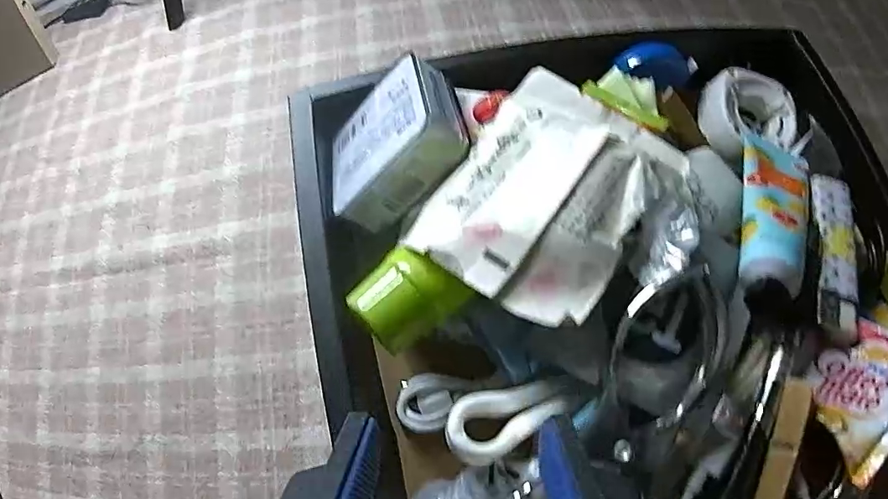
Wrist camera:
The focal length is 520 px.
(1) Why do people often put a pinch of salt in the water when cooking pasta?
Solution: Salt in the water seasons the pasta as it cooks.
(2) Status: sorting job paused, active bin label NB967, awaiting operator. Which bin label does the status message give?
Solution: The active bin label is NB967.
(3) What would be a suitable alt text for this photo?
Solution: A black tray crammed with assorted household odds and ends sits on a pale checked surface.
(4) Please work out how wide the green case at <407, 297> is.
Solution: 3cm
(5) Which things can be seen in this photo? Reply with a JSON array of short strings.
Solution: ["black tray", "metal tin", "white paper packets", "green container", "white cable", "blue tube with a fruit pattern", "colourful snack packet", "blue rounded object", "checked surface"]
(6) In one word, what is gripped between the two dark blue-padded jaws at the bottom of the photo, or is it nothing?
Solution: Nothing
